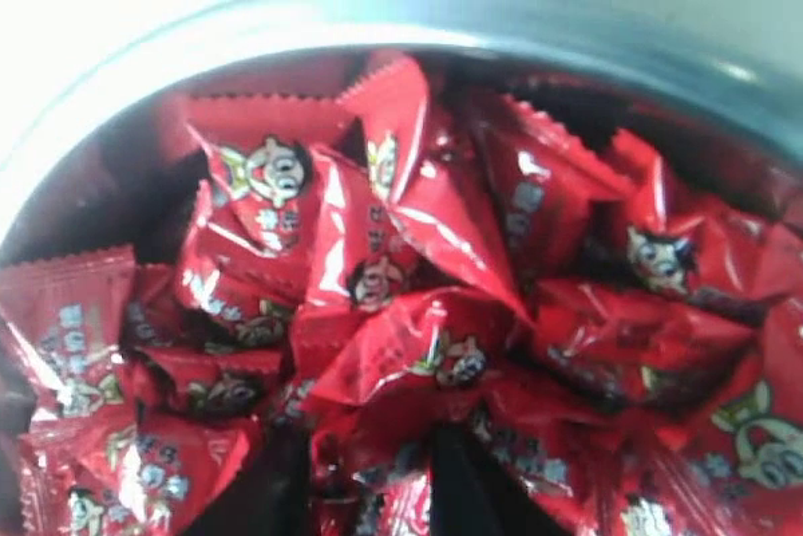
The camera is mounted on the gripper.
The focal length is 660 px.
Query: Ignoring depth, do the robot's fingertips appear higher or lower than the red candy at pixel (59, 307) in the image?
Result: lower
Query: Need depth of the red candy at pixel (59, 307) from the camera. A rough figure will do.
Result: about 14 cm
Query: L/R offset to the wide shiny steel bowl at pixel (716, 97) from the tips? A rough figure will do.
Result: right: 4 cm
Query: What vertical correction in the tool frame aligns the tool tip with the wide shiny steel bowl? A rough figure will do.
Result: up: 7 cm
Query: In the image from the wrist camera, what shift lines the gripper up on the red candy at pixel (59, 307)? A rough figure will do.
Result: left: 7 cm / up: 2 cm
